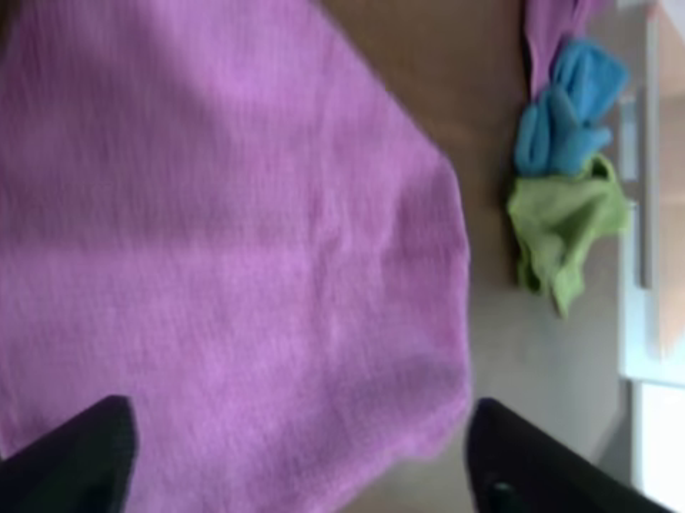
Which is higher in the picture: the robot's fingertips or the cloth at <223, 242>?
The cloth at <223, 242>
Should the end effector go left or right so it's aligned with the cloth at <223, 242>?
Left
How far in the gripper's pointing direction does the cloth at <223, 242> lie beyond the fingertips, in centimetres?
Roughly 11.6 cm
